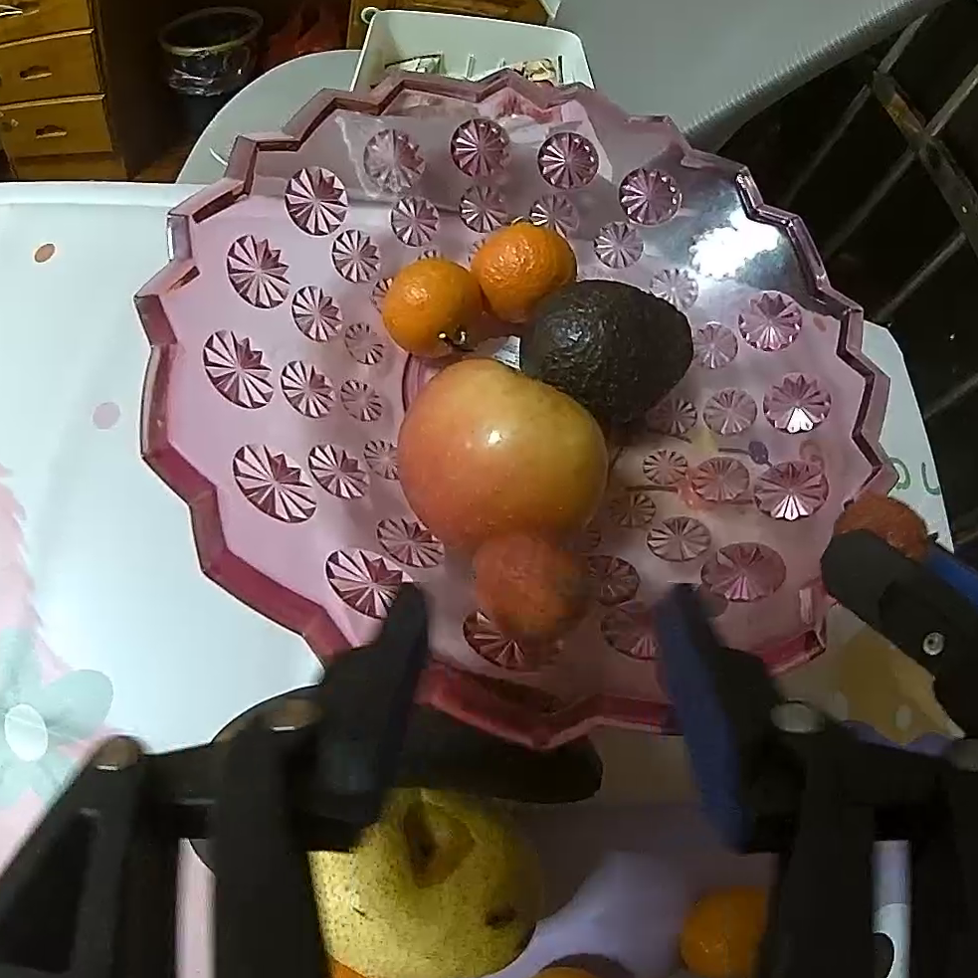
Is it untrue that the wrinkled dark orange at (889, 523) is not right of the small orange at (531, 583)?
Answer:
yes
If an opening were sized for the apple at (501, 449) but the small orange at (531, 583) needed to pass through, would it be too narrow or too wide?
Answer:
too wide
Suppose the frame gets spun around a half turn. Would the wrinkled dark orange at (889, 523) then be to the left or right of the apple at (501, 449)?
Answer:
left
Suppose the robot's fingers can barely span the apple at (501, 449). Would they span the small orange at (531, 583)?
Answer:
yes
